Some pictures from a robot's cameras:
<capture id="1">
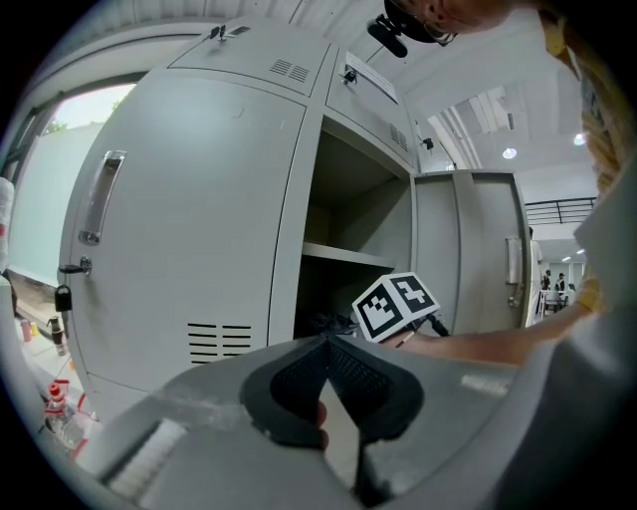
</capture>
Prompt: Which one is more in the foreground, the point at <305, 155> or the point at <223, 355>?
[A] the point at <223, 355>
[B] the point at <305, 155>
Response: [A]

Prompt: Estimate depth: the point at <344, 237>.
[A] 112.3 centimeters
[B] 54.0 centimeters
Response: [B]

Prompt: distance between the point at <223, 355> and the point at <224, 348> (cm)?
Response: 0.9 centimeters.

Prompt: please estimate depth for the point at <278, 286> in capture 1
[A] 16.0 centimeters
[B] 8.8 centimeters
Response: [A]

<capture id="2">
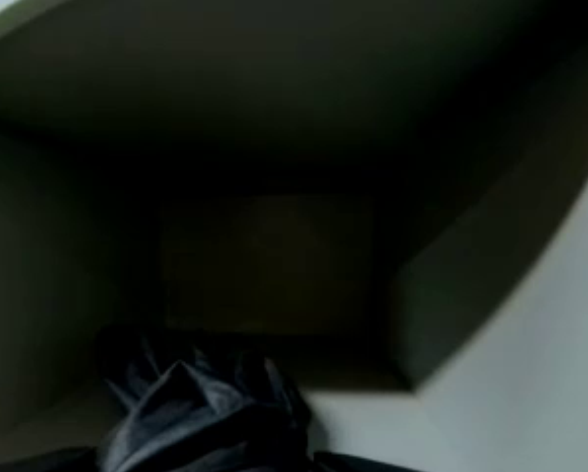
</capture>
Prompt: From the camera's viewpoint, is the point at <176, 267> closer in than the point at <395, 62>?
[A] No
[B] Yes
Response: [A]

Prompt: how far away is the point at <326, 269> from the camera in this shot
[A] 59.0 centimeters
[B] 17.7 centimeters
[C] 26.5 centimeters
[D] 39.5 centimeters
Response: [D]

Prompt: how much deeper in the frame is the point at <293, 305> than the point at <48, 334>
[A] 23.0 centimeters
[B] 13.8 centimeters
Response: [A]

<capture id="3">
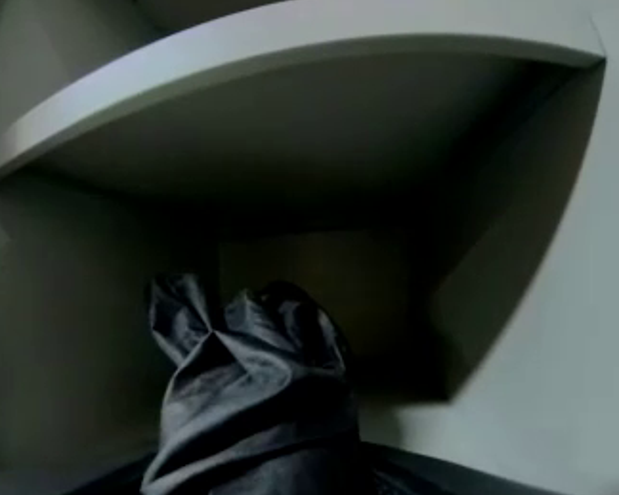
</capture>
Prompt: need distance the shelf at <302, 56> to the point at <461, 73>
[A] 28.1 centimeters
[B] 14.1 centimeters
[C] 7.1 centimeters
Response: [C]

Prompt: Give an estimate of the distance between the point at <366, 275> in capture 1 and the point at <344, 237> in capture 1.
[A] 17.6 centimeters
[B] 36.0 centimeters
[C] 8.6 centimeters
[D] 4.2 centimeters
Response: [A]

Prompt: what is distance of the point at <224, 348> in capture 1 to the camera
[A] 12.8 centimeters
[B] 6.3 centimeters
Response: [A]

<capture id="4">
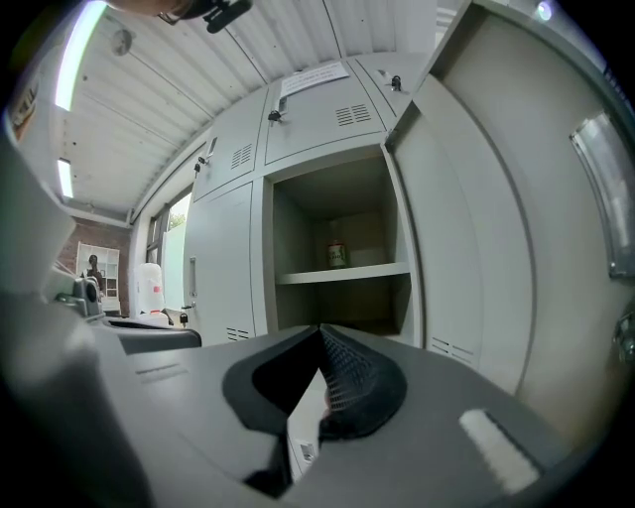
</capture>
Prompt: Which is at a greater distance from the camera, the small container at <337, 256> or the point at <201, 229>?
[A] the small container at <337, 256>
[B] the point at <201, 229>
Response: [A]

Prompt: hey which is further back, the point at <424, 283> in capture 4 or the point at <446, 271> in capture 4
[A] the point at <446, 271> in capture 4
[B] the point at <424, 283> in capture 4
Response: [B]

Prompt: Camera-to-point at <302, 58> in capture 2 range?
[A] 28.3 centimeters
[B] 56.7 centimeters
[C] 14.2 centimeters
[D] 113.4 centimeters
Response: [C]

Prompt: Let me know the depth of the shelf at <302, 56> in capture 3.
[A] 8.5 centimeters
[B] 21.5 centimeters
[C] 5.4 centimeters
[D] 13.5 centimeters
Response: [A]

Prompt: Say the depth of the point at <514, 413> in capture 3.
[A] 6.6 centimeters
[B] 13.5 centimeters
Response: [B]

